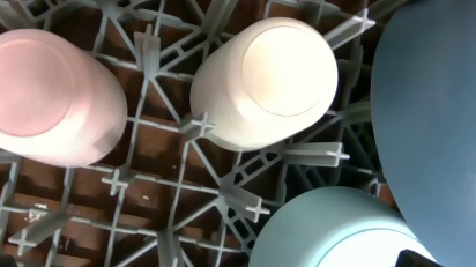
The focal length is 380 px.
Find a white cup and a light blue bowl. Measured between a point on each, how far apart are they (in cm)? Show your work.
White cup: at (44, 97), depth ≈ 16.6 cm
Light blue bowl: at (473, 68), depth ≈ 18.6 cm
Difference across the image ≈ 20.7 cm
Depth difference = 18.6 - 16.6 = 2.0 cm
Total distance = √(difference across the image² + depth difference²) = √(20.7² + 2.0²) = 20.8 cm
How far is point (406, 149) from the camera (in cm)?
19.4
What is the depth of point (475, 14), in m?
0.20
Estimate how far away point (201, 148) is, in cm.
27.4
